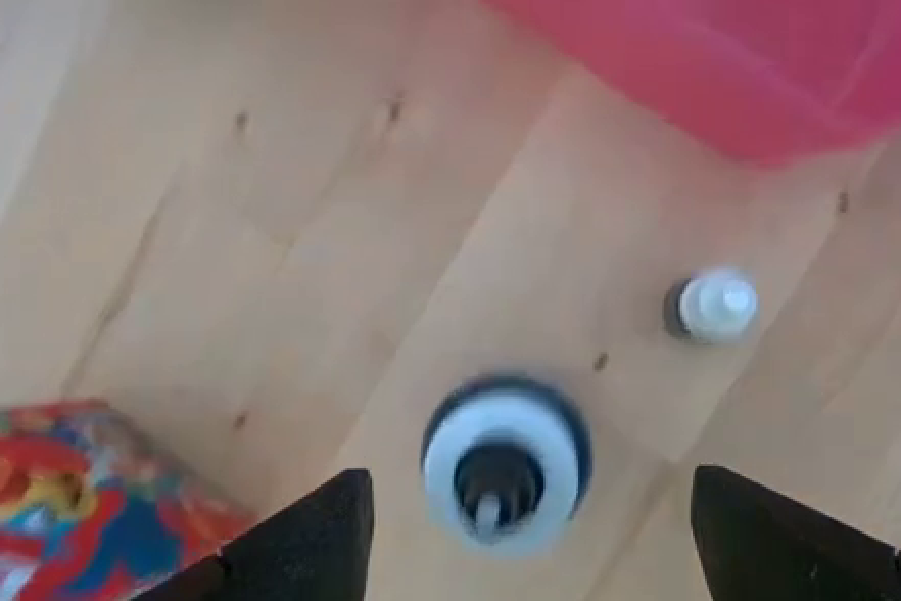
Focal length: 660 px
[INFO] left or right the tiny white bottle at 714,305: right
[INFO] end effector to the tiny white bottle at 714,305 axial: 2.4 in
